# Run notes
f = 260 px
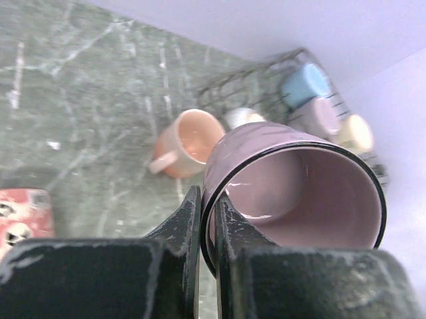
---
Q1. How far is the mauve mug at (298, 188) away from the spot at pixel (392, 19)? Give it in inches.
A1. 24.8 in

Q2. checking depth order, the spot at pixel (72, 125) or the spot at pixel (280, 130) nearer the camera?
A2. The spot at pixel (280, 130) is closer to the camera.

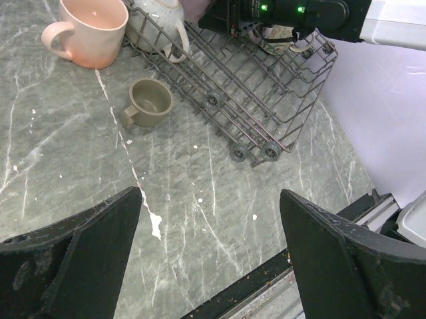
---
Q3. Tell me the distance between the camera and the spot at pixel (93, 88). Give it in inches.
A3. About 15.8 in from the camera.

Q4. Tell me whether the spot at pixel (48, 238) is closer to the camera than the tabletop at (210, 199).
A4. yes

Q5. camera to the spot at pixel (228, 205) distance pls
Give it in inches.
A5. That's 17.2 in.

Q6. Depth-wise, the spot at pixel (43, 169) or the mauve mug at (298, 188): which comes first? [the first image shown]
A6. I'd say the mauve mug at (298, 188).

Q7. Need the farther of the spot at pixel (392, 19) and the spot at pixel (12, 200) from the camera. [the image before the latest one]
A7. The spot at pixel (392, 19), by depth.

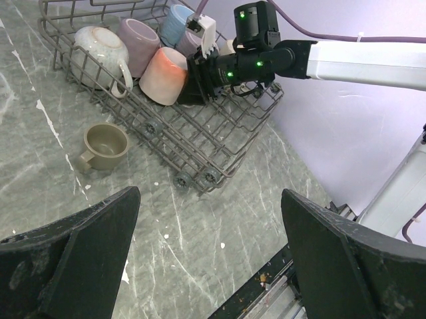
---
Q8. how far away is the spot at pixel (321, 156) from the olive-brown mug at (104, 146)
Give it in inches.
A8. That's roughly 24.4 in.

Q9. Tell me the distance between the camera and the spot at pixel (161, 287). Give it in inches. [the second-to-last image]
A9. Around 13.3 in.

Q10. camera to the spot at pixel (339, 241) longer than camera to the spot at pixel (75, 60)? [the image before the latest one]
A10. no

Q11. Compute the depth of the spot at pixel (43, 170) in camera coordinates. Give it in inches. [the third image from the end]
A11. Roughly 12.9 in.

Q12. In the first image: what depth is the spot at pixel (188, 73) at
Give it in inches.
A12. About 21.0 in.

